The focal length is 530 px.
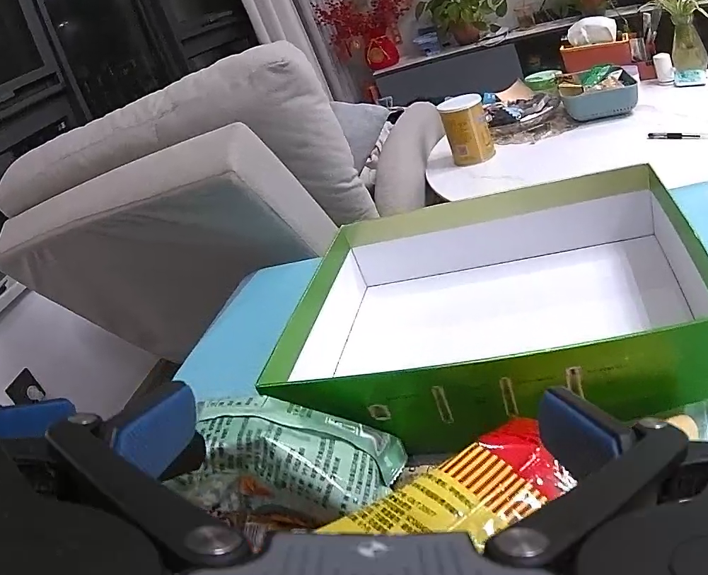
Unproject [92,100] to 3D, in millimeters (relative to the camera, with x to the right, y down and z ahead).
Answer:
(-816, -569, 1415)

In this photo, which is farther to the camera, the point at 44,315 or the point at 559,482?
the point at 44,315

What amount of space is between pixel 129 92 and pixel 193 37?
1.471 ft

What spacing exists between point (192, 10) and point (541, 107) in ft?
5.262

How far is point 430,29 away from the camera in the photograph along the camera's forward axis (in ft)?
7.225

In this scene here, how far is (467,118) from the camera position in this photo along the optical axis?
87.4cm

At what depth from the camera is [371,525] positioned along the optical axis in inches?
7.20

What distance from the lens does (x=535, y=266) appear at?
418 millimetres

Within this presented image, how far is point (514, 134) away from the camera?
3.147 ft

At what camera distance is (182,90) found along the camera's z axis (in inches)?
23.75

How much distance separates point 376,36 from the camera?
224.0 cm

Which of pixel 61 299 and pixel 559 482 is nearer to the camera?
pixel 559 482

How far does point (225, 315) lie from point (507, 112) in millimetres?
751

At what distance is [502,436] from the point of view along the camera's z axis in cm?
20.5

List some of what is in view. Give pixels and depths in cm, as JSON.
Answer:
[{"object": "green bag", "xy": [291, 458], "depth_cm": 22.6}]

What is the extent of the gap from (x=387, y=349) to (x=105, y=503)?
0.346 metres

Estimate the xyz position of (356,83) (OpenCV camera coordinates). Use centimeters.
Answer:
(0.7, -98.0, 240.9)

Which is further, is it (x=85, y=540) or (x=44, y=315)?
(x=44, y=315)
